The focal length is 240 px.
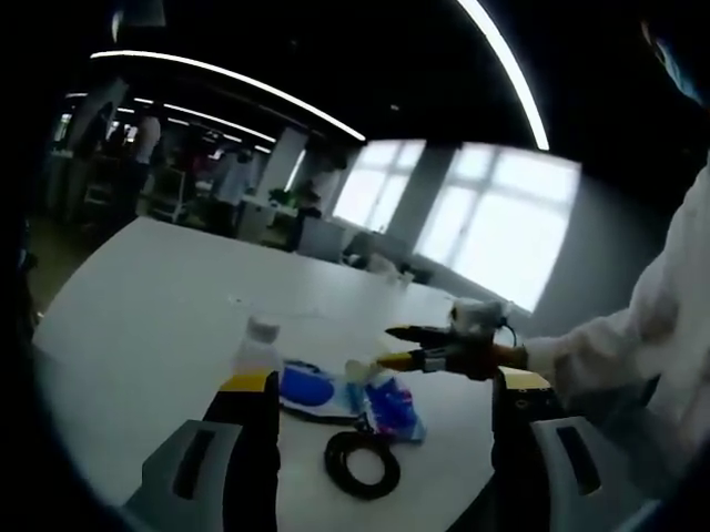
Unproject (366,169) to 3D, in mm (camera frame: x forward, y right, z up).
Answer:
(4238, -241, 2019)

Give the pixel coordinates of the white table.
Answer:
[144,321]

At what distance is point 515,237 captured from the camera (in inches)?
88.09

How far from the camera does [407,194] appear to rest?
3424mm

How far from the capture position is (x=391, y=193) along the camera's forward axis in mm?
3668

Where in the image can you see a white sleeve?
(643,338)

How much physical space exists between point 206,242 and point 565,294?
2718 mm

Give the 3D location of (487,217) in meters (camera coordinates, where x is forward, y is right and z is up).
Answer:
(2.500, 1.267, 0.652)

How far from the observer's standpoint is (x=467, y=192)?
2.731 m

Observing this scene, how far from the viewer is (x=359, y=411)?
332 mm

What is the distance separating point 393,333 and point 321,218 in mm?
1955

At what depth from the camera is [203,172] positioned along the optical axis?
220.5 cm

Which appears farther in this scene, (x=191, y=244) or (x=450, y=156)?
(x=450, y=156)

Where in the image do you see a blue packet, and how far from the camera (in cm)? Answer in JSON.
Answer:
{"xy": [392, 407], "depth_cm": 37.1}

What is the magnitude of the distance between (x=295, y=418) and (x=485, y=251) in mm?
2604

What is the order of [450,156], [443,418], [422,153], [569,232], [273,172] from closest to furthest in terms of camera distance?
1. [443,418]
2. [569,232]
3. [450,156]
4. [422,153]
5. [273,172]

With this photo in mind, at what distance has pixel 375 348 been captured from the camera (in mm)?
597

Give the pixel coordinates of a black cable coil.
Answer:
[359,463]

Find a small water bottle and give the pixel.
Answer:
(256, 346)

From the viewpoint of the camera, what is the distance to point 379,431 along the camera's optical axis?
0.309 metres

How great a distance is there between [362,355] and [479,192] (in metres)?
2.708

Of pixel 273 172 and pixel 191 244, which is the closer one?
pixel 191 244
